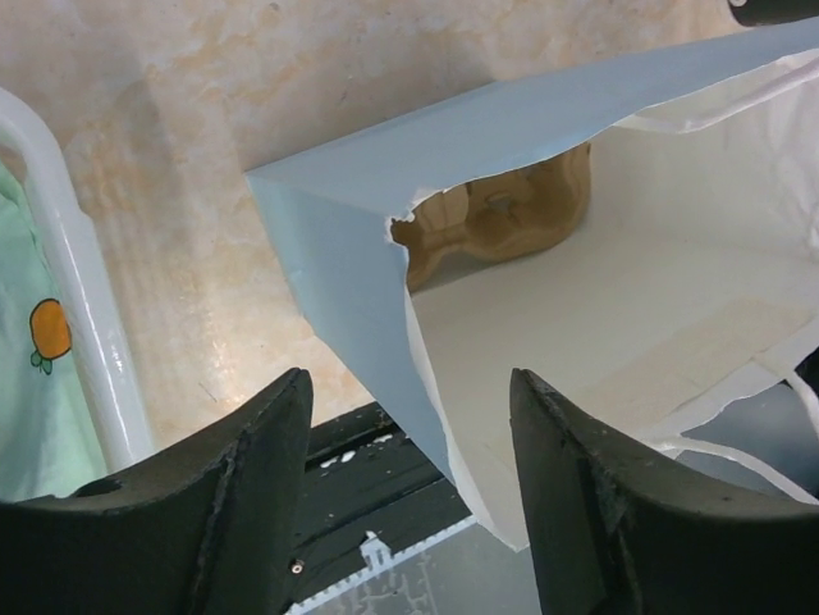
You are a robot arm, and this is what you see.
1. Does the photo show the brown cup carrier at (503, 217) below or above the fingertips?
above
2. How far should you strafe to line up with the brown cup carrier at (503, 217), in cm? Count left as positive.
-6.7
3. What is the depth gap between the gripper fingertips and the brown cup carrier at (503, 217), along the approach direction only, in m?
0.227
